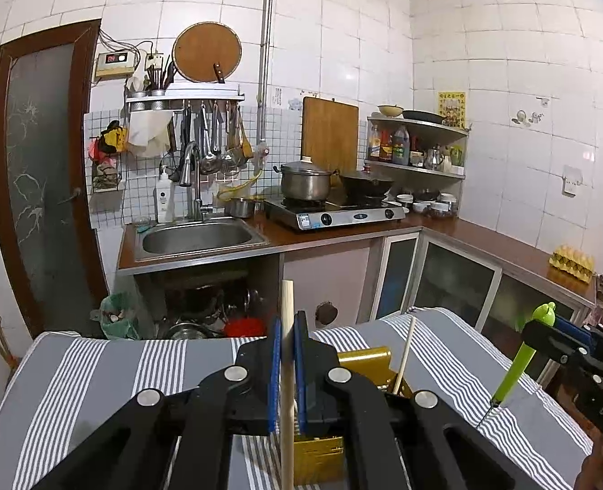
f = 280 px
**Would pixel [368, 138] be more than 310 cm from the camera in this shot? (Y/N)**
N

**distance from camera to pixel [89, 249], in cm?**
Depth: 115.0 cm.

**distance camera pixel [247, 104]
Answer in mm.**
Its depth is about 1354 mm.

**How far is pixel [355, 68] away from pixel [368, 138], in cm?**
That's roughly 51.6 cm.

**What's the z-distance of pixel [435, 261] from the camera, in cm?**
About 148.5 cm from the camera.

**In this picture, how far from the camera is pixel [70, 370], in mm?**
Approximately 339 mm.

